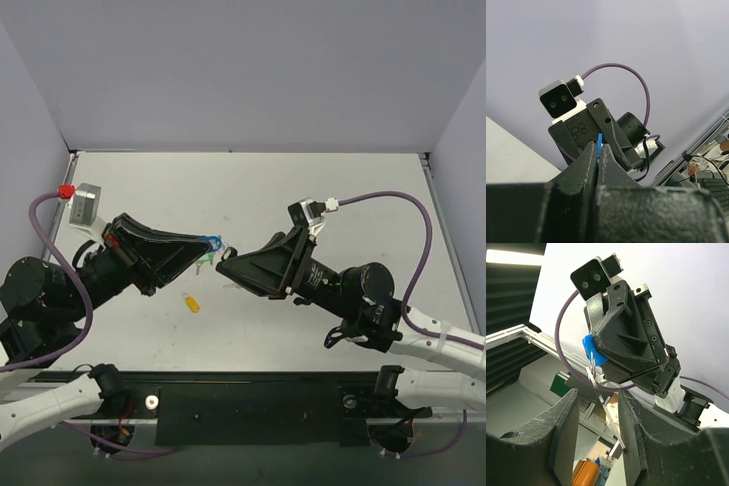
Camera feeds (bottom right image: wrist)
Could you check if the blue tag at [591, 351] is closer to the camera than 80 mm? No
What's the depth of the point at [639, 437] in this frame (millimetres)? Roughly 74 mm
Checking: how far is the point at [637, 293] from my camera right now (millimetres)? Roughly 242 mm
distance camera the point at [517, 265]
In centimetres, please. Roughly 240.6 cm
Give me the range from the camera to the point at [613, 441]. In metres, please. Roughly 3.043 m
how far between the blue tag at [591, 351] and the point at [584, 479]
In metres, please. Roughly 2.404 m
